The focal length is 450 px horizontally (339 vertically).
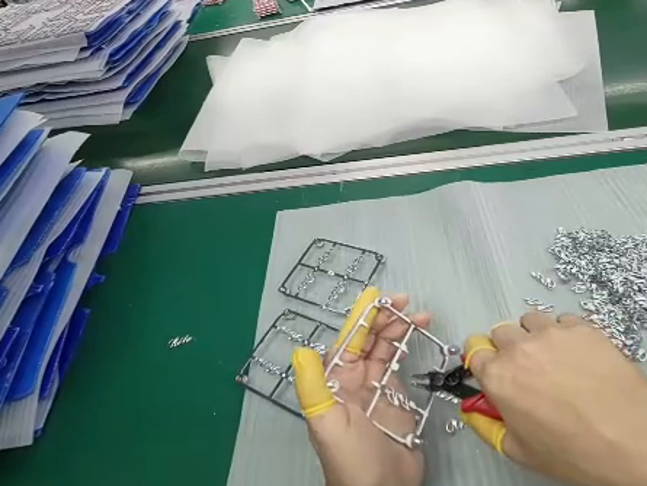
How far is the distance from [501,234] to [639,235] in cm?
12.4

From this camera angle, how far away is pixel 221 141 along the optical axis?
2.205 feet

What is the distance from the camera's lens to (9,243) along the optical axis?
488 mm

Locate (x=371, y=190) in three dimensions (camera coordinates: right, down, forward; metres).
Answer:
(0.058, -0.081, 0.542)

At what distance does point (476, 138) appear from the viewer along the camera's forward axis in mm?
540

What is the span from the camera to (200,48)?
3.246 ft

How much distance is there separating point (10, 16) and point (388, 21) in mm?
872

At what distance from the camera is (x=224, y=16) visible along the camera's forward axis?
1.061 meters

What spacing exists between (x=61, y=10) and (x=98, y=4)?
0.303 feet

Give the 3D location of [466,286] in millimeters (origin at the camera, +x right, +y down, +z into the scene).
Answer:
(134, 50, 449)

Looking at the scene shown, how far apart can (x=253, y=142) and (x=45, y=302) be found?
13.30 inches

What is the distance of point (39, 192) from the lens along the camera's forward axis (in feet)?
1.695

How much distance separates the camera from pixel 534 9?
63.6 cm

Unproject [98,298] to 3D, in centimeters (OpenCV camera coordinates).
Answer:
(-26.0, 7.5, 60.2)

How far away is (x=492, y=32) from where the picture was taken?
64.1 cm

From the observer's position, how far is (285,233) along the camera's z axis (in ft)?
1.803
